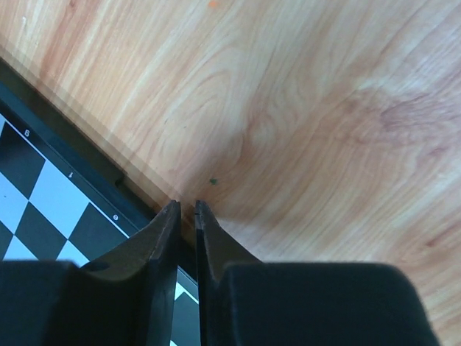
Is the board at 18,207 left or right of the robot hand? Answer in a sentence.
Horizontally, the board at 18,207 is offset from the gripper to the left.
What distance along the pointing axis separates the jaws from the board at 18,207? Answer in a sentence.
Along the gripper's pointing direction, the board at 18,207 lies ahead of the fingertips by 2.2 cm.
